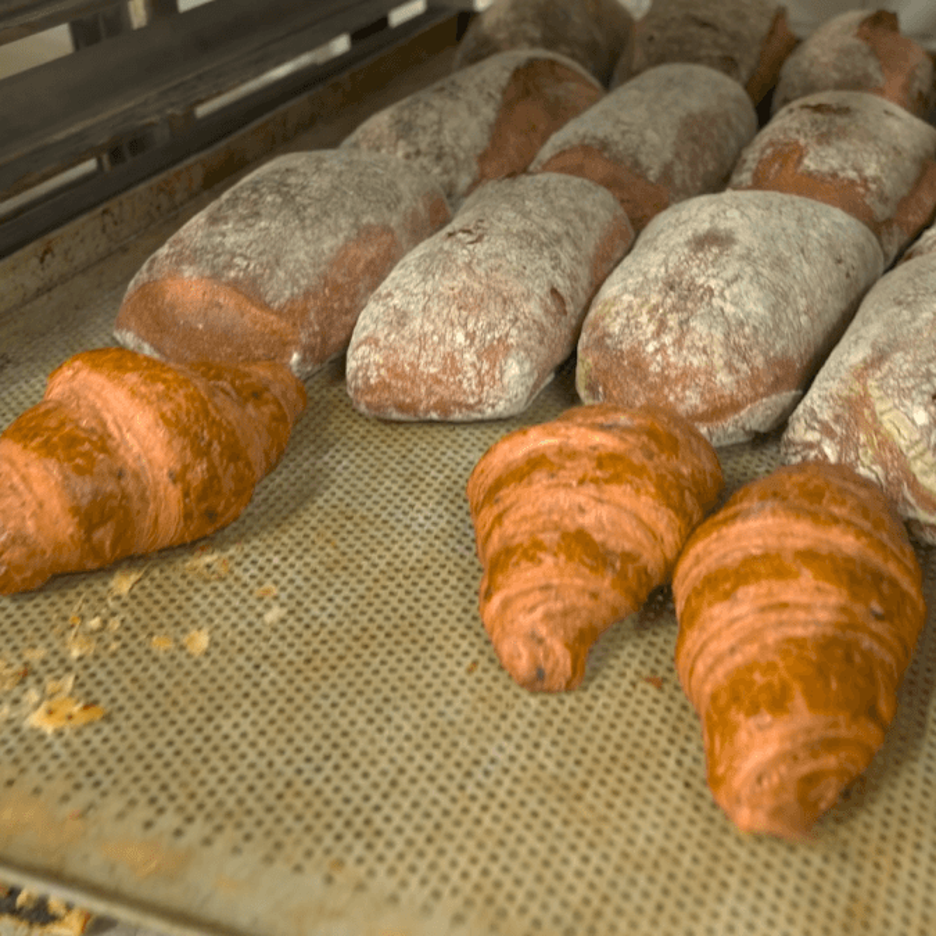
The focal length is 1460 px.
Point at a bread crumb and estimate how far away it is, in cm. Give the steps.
Pixel: (63, 714)
Opposite edges: (27, 718), (103, 710)
Span in pixels = √((103 - 27)² + (718 - 710)²) = 76 px
Physical span ≈ 2.6 cm
Depth = focal length × physical span / span in pixels = 1460 × 2.6 / 76 = 49.9 cm
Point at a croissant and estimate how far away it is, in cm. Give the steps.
Pixel: (581, 529)
Opposite edges: (498, 656), (662, 409)
Span in pixels = √((662 - 498)² + (656 - 409)²) = 296 px
Physical span ≈ 10.6 cm
Depth = focal length × physical span / span in pixels = 1460 × 10.6 / 296 = 52.3 cm
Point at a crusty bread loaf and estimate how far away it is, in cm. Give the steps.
Pixel: (282, 261)
Opposite edges: (121, 341), (431, 180)
Span in pixels = √((431 - 121)² + (341 - 180)²) = 349 px
Physical span ≈ 15.8 cm
Depth = focal length × physical span / span in pixels = 1460 × 15.8 / 349 = 66.1 cm
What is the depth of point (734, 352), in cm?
59.7
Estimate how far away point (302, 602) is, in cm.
54.3
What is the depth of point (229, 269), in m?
0.643
